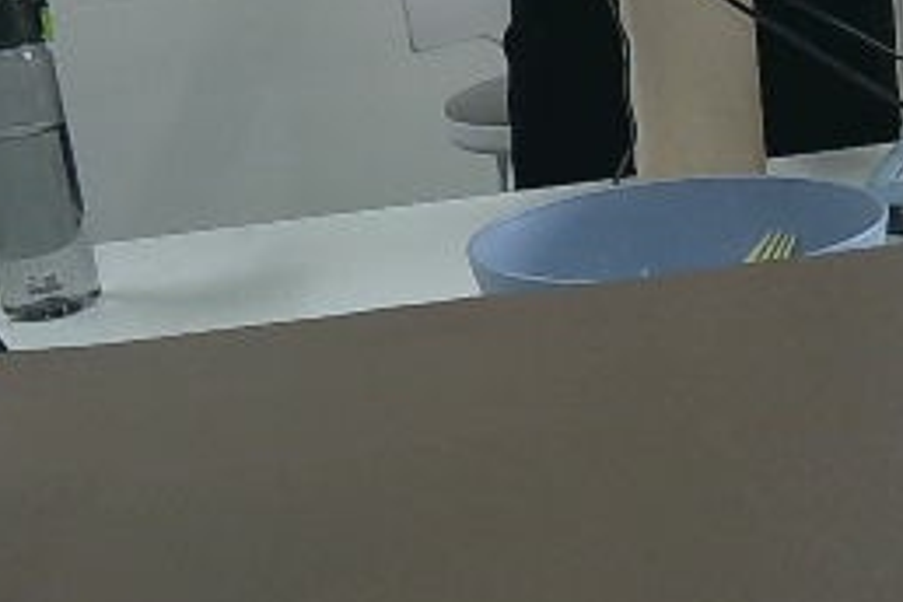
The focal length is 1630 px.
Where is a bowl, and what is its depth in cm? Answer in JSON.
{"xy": [621, 232], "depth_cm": 84.1}
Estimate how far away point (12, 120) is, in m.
1.076
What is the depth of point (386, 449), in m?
0.510
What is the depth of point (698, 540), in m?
0.420
